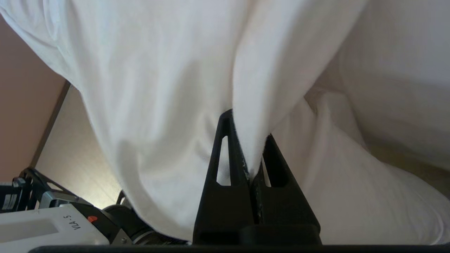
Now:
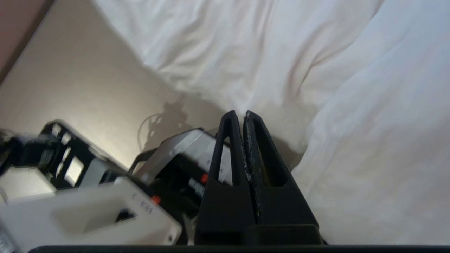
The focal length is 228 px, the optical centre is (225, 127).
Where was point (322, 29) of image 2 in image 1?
out of view
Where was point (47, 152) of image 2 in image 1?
[11, 196]
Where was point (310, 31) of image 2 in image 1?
out of view
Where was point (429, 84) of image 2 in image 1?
out of view
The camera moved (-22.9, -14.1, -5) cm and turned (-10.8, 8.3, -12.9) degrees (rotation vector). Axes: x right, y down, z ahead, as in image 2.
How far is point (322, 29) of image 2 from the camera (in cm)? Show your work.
Same point in image 1: out of view, so can't triangulate
Depth ≈ 30.8 cm
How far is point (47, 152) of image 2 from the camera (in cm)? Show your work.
Same point in image 1: (11, 196)
Lens distortion: small
Without the rotation = (11, 196) rotated by (10.8, -8.3, 12.9) degrees = (-63, 99)
Shift in x = -63 - 47 = -110 px
Pixels from centre = -63 - 225 = -288 px
Depth = (focal length × move right - pixels from centre × move ahead) / shift = (228 × (-22.9) - (-288) × (-5)) / (-110) = (-5221.2 - 1440) / (-110) = -6661.2 / (-110) = 60.6 cm
